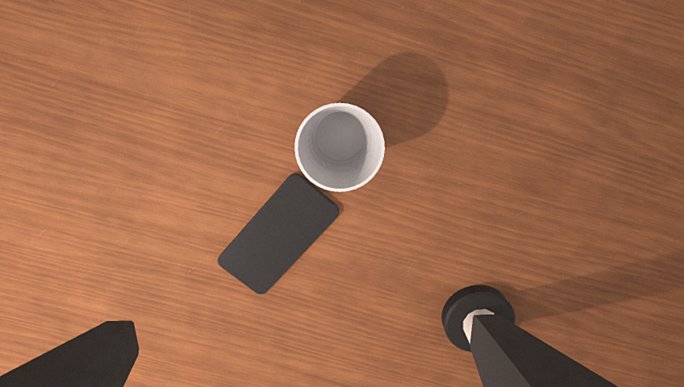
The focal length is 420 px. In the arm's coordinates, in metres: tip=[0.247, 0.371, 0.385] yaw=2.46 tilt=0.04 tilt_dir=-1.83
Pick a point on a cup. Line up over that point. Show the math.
Cup: at (339, 147)
Going straight down, the gripper lands at: (332, 132)
Error right in the picture: about 0.008 m
Error up in the picture: about -0.016 m
Picture right, in the arm's axes = (cos(yaw), sin(yaw)) = (cos(2.46), sin(2.46)) = (-0.777, 0.630)
Picture up, in the arm's axes = (-sin(yaw), cos(yaw)) = (-0.630, -0.777)
Move = error right * picture right + error up * picture up = 0.008 * (-0.777, 0.630) + (-0.016) * (-0.630, -0.777) = (0.004, 0.017) m
Goal = tip + move = (0.247, 0.371) + (0.004, 0.017) = (0.251, 0.388) m
Length of the move = sqrt(0.004^2 + 0.017^2) = 0.017 m
Lined up before moving (within 0.02 m)? 0.017 < 0.02, so yes
